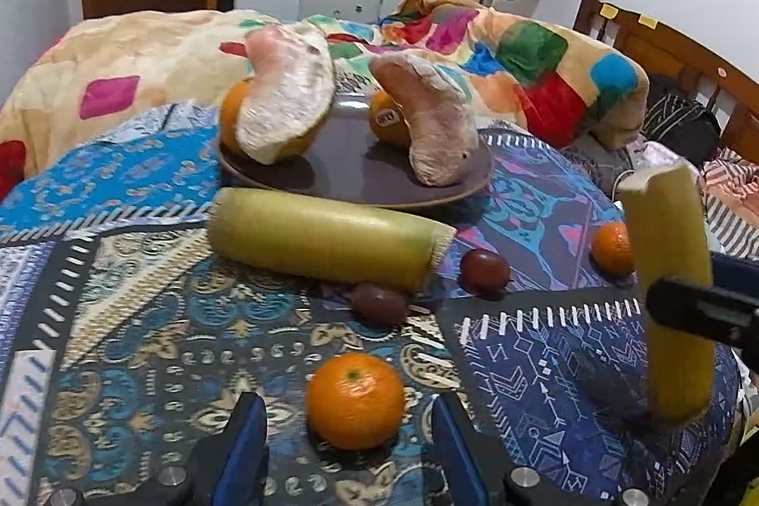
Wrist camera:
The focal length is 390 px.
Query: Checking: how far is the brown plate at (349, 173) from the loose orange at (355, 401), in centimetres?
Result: 17.2 centimetres.
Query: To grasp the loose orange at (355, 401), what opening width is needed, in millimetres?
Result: 32 millimetres.
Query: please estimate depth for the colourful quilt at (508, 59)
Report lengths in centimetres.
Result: 63.5 centimetres.
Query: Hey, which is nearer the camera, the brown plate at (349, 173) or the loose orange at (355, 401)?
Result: The loose orange.
